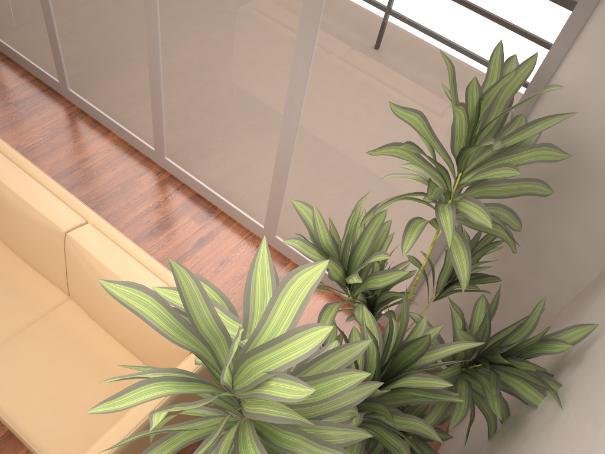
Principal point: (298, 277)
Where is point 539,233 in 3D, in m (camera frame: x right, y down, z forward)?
(1.05, -0.19, 2.26)

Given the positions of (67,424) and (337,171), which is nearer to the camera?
(67,424)

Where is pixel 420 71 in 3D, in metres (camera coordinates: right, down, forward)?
(0.50, -0.85, 2.14)

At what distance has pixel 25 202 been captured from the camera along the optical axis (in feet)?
7.89

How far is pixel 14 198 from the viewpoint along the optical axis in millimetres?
2431

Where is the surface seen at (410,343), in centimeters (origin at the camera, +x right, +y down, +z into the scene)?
(33, 19, 153)

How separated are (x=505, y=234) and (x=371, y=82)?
0.95 m

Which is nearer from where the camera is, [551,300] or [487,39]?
[487,39]

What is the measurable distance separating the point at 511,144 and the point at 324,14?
1.11m

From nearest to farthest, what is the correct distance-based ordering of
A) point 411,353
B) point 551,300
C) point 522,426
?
point 411,353, point 522,426, point 551,300

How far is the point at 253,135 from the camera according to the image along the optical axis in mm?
3005

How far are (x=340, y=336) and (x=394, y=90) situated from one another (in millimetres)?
1103

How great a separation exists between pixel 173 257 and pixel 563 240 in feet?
7.42

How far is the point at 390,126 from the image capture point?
2391mm

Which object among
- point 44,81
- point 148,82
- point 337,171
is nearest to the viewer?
point 337,171

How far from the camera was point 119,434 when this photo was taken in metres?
1.91

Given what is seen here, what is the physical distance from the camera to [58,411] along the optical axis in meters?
2.28

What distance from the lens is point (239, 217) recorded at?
3589 millimetres

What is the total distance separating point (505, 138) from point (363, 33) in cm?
88

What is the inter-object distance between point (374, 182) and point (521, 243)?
2.51 feet

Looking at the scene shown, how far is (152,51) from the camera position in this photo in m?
3.09

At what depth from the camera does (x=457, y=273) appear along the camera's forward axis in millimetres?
1728

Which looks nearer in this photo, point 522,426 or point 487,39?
point 522,426
